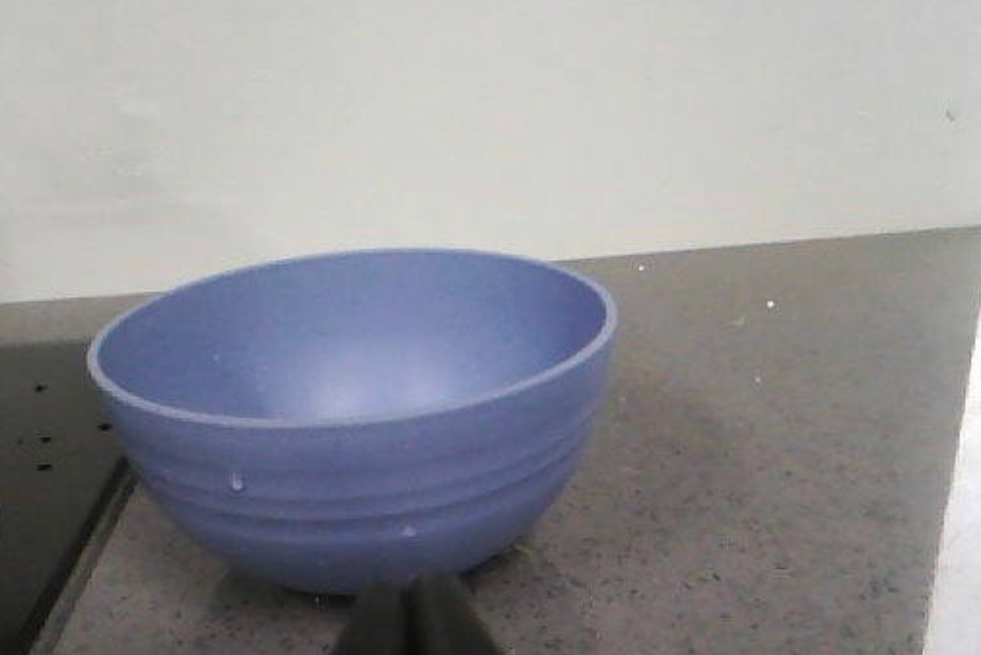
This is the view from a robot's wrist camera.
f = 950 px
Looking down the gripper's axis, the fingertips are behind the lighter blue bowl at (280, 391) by 0.22m.
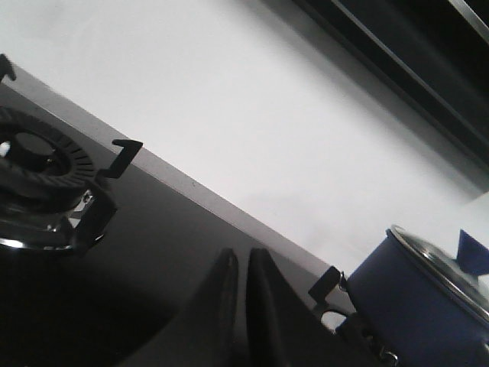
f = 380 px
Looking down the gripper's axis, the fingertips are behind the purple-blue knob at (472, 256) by 0.24m.
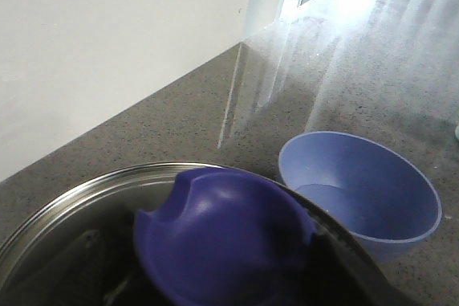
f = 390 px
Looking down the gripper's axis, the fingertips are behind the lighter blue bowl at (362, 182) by 0.30m.
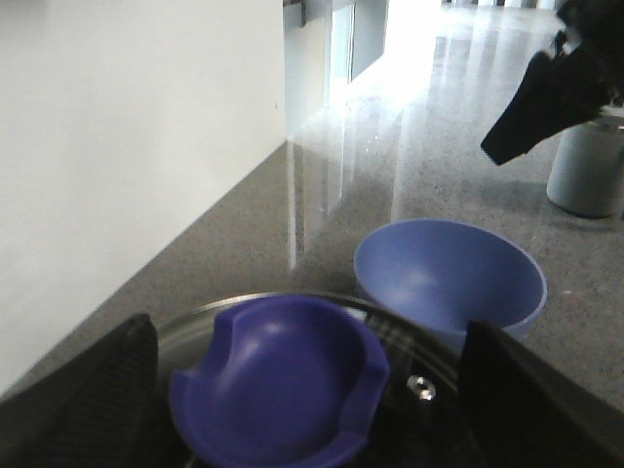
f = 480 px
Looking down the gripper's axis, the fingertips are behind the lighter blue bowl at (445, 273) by 0.31m.
